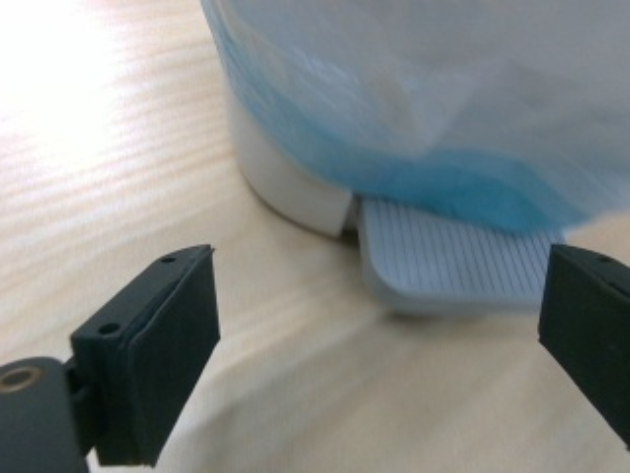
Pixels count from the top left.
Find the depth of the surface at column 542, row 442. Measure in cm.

13.0 cm

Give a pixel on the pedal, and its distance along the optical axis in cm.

column 455, row 263, 13.6 cm

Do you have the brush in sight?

no

